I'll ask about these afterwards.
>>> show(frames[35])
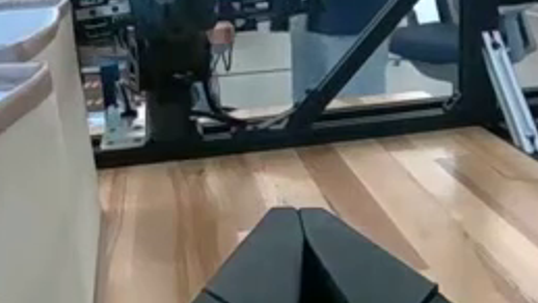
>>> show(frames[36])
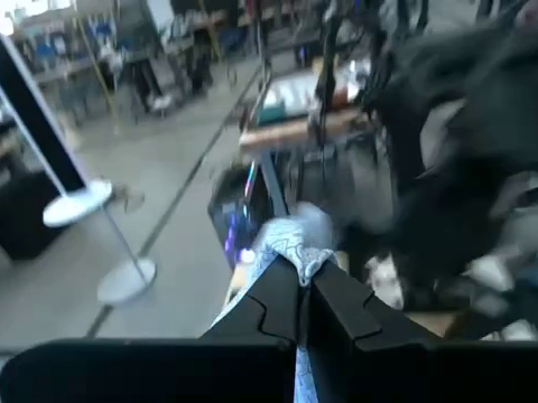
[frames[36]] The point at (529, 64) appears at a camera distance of 19.4 cm.
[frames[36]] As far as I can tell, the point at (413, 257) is 27.3 cm from the camera.
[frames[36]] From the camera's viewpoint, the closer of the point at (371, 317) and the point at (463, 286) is the point at (371, 317).
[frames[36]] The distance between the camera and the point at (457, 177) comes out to 25.0 cm.
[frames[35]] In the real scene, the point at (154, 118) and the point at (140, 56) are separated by 7.5 cm, point to point.
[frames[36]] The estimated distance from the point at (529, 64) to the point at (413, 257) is 14.5 cm.
